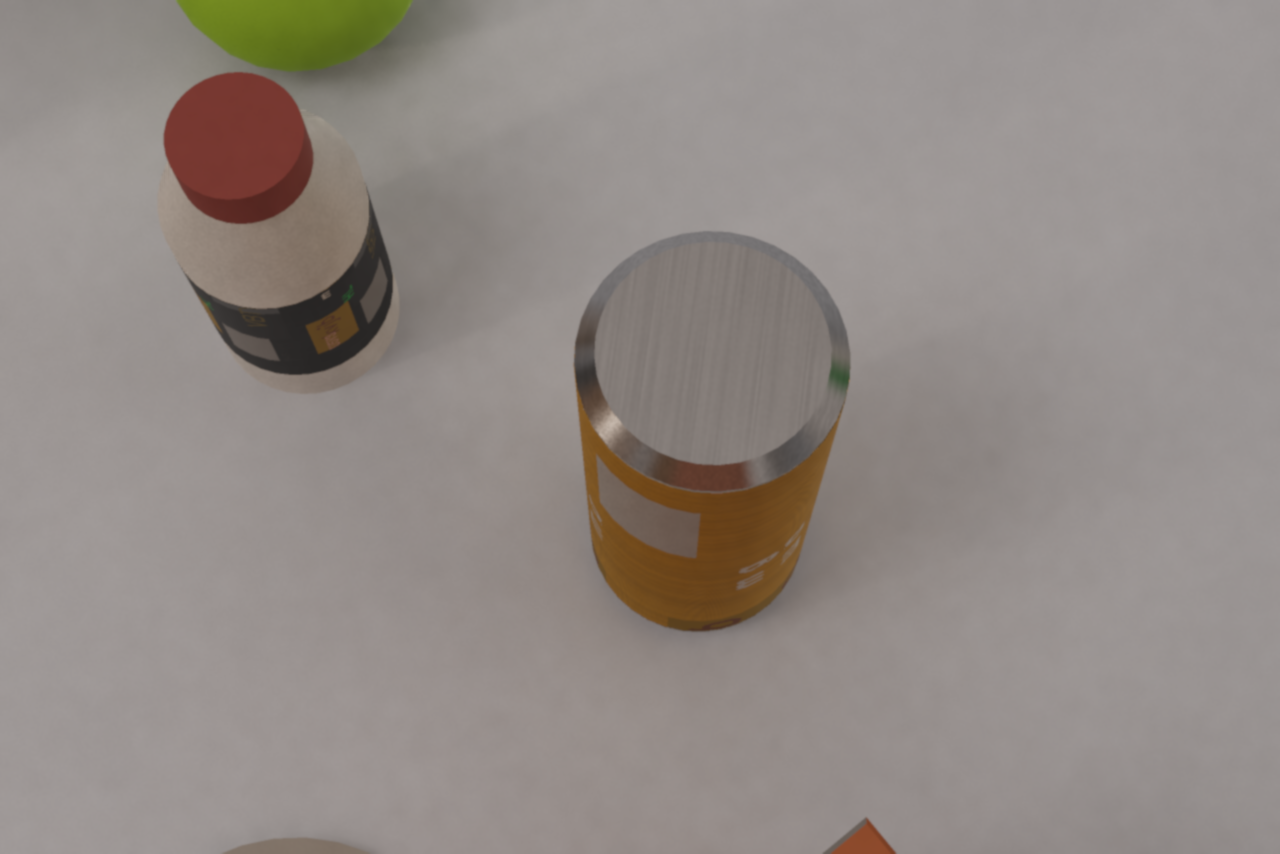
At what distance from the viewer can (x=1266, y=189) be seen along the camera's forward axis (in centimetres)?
54.0

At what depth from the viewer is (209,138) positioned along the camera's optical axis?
432 mm

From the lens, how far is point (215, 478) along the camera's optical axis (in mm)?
516

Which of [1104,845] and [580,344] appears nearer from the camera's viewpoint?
[580,344]

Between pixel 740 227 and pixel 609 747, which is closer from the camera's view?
pixel 609 747

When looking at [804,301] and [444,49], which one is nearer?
[804,301]

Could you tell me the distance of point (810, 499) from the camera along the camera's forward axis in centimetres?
42.8

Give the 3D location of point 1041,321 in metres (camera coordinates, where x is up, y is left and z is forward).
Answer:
(0.028, -0.105, 0.529)

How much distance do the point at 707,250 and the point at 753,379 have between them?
0.028 m

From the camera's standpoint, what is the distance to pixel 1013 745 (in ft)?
1.624

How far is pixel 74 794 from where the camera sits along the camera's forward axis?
1.614 ft

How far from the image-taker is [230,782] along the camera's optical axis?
1.616ft

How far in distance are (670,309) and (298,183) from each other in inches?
3.91

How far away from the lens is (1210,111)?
547mm

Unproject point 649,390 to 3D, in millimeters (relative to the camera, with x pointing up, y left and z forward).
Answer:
(7, -2, 382)

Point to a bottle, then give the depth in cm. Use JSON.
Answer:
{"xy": [276, 234], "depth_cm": 44.5}

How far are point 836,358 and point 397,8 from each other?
7.68 inches

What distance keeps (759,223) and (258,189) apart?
157mm
